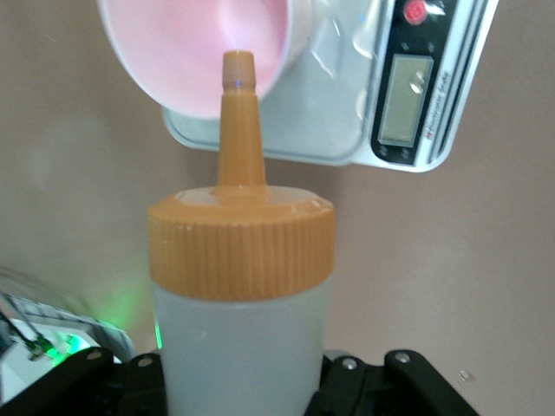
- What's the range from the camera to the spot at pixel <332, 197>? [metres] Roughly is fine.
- The depth is 0.28m.
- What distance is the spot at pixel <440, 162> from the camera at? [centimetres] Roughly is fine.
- It's 22cm away.
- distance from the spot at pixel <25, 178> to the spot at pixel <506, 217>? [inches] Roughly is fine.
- That's roughly 19in.
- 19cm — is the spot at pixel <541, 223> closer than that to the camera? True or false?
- false
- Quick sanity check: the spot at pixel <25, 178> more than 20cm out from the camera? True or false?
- true
